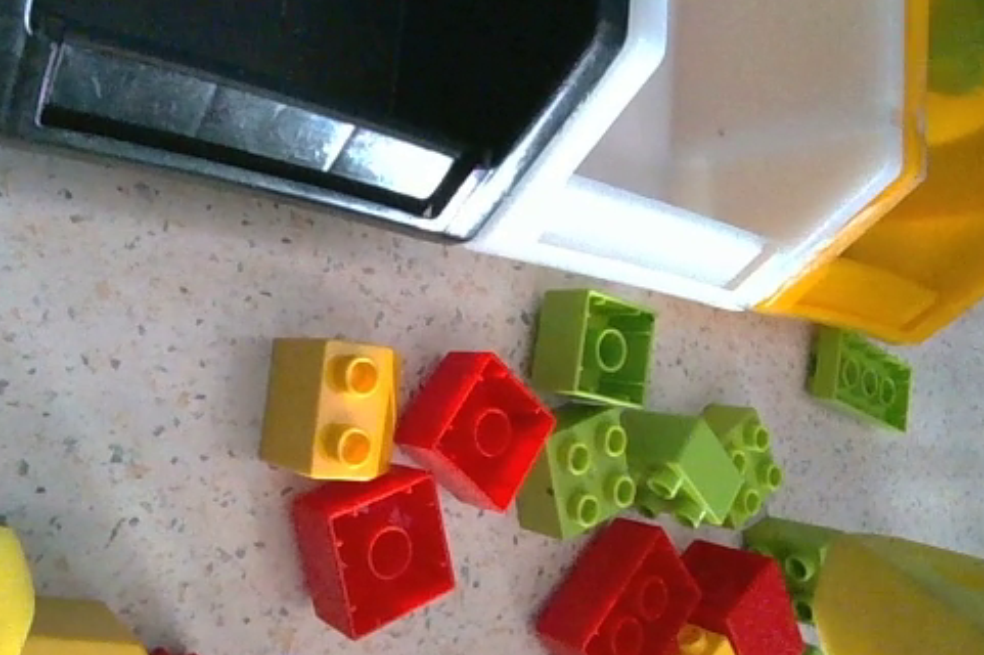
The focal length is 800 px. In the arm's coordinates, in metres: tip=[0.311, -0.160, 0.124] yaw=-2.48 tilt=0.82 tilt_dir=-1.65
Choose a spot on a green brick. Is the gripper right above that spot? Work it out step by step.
Green brick: pixel (594, 336)
Where the gripper would land: (136, 464)
Offset right in the picture ≈ 0.129 m
Offset up in the picture ≈ 0.032 m
Picture right, in the arm's axes = (cos(yaw), sin(yaw)) = (cos(-2.48), sin(-2.48)) = (-0.789, -0.614)
Picture up, in the arm's axes = (-sin(yaw), cos(yaw)) = (0.614, -0.789)
Move = offset right × picture right + offset up × picture up = 0.129 × (-0.789, -0.614) + 0.032 × (0.614, -0.789) = (-0.082, -0.104) m
New position = tip + move = (0.311, -0.160) + (-0.082, -0.104) = (0.229, -0.264) m
Length of the move = √((-0.082)² + (-0.104)²) = 0.132 m
Lined up (within 0.02 m)? 0.132 ≥ 0.02, so no
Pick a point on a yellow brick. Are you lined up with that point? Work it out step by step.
Yellow brick: pixel (330, 418)
Where the gripper would land: (136, 464)
Offset right in the picture ≈ 0.035 m
Offset up in the picture ≈ 0.011 m
Picture right, in the arm's axes = (cos(yaw), sin(yaw)) = (cos(-2.48), sin(-2.48)) = (-0.789, -0.614)
Picture up, in the arm's axes = (-sin(yaw), cos(yaw)) = (0.614, -0.789)
Move = offset right × picture right + offset up × picture up = 0.035 × (-0.789, -0.614) + 0.011 × (0.614, -0.789) = (-0.021, -0.030) m
New position = tip + move = (0.311, -0.160) + (-0.021, -0.030) = (0.290, -0.190) m
Length of the move = √((-0.021)² + (-0.030)²) = 0.037 m
Lined up (within 0.02 m)? 0.037 ≥ 0.02, so no
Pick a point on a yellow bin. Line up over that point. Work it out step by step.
Yellow bin: pixel (937, 248)
Where the gripper would land: (136, 464)
Offset right in the picture ≈ 0.308 m
Offset up in the picture ≈ 0.070 m
Picture right, in the arm's axes = (cos(yaw), sin(yaw)) = (cos(-2.48), sin(-2.48)) = (-0.789, -0.614)
Picture up, in the arm's axes = (-sin(yaw), cos(yaw)) = (0.614, -0.789)
Move = offset right × picture right + offset up × picture up = 0.308 × (-0.789, -0.614) + 0.070 × (0.614, -0.789) = (-0.200, -0.244) m
New position = tip + move = (0.311, -0.160) + (-0.200, -0.244) = (0.111, -0.404) m
Length of the move = √((-0.200)² + (-0.244)²) = 0.315 m
Lined up to begin with (within 0.02 m)? 0.315 ≥ 0.02, so no
